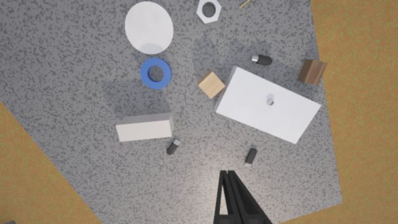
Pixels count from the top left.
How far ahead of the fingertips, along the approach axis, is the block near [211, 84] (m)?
0.238 m
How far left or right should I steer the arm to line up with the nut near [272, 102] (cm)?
Right: 13.7 cm
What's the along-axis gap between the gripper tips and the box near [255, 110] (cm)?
24.6 cm
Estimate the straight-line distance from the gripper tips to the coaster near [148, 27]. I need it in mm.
308 mm
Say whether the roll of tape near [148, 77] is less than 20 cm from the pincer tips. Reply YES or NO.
NO
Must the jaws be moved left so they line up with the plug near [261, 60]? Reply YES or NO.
NO
